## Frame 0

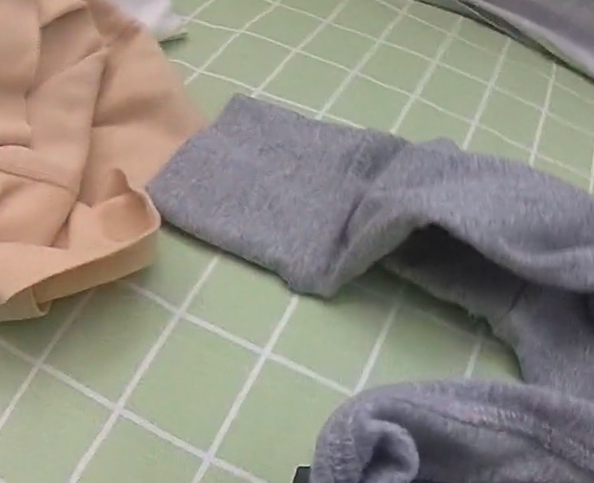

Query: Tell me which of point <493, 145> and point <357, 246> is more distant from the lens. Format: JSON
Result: {"value": "point <493, 145>"}
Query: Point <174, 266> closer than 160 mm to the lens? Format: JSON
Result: {"value": false}
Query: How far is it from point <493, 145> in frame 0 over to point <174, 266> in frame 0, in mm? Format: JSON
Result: {"value_mm": 191}
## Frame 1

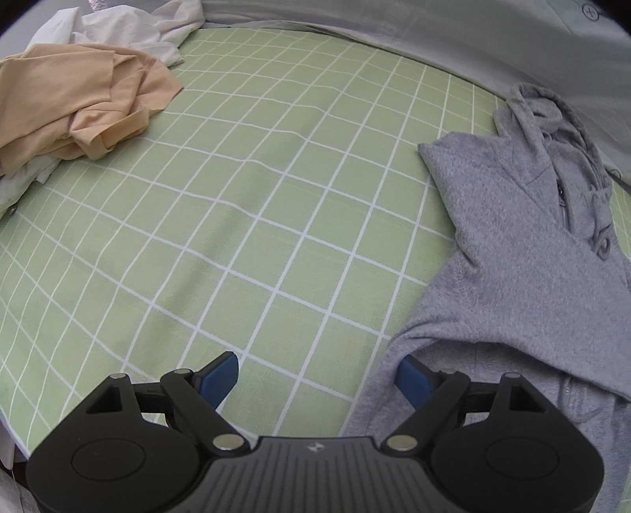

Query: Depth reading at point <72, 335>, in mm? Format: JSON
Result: {"value_mm": 177}
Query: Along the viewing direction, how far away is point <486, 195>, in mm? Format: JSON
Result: {"value_mm": 214}
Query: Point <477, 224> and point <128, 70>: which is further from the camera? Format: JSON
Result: {"value": "point <128, 70>"}
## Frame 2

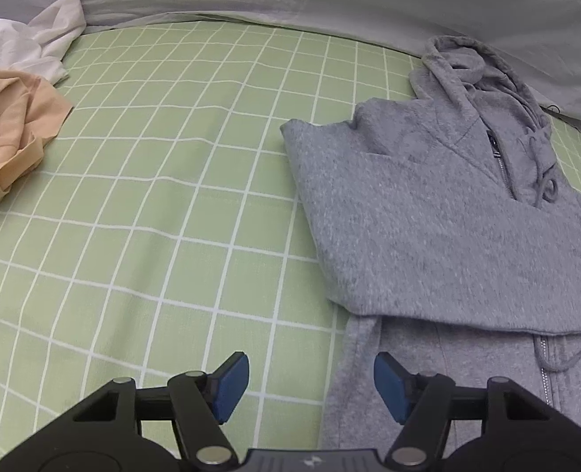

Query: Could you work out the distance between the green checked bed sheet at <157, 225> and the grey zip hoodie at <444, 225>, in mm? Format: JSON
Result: {"value_mm": 218}
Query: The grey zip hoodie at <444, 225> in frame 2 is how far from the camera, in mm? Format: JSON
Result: {"value_mm": 238}
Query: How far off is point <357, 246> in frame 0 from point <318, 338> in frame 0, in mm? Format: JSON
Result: {"value_mm": 40}
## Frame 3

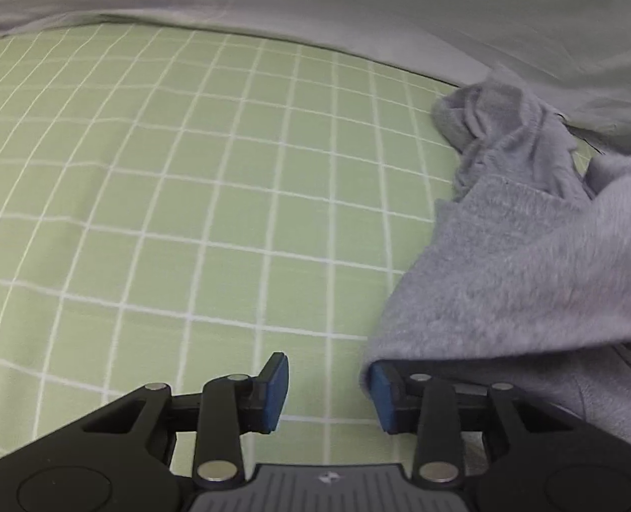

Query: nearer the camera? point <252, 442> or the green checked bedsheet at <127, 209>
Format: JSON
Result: {"value": "point <252, 442>"}
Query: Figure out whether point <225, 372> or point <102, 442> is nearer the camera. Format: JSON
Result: {"value": "point <102, 442>"}
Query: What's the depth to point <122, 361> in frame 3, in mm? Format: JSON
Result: {"value_mm": 168}
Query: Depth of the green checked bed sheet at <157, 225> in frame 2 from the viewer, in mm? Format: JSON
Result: {"value_mm": 231}
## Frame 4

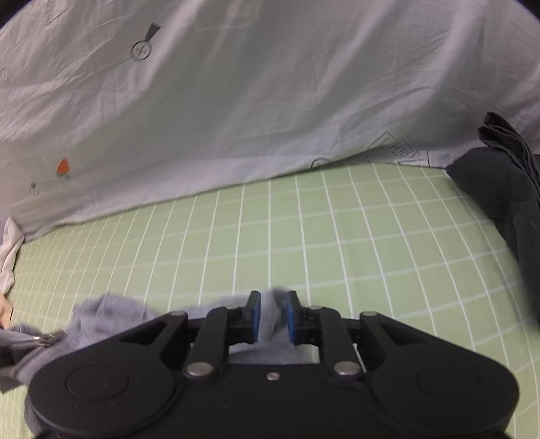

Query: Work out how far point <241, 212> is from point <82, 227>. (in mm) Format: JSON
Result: {"value_mm": 355}
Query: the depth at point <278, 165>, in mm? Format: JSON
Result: {"value_mm": 351}
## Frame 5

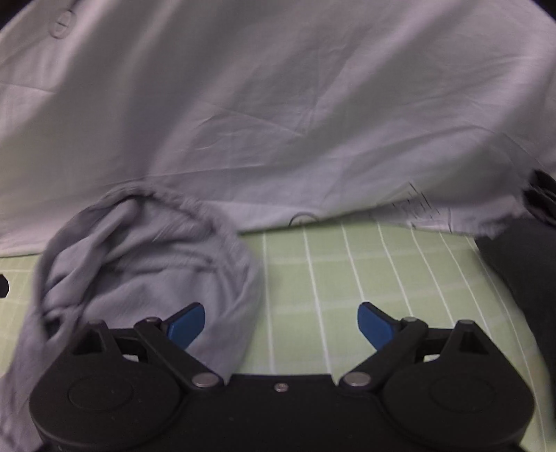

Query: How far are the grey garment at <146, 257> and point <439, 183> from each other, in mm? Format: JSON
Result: {"value_mm": 278}
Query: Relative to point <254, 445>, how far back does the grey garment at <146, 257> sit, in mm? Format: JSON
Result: {"value_mm": 167}
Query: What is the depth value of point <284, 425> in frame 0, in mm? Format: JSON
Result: {"value_mm": 207}
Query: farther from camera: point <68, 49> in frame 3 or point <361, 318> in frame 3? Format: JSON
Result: {"value": "point <68, 49> in frame 3"}
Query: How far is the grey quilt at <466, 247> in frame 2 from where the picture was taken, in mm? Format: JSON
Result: {"value_mm": 233}
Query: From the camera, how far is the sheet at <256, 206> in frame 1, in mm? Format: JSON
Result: {"value_mm": 221}
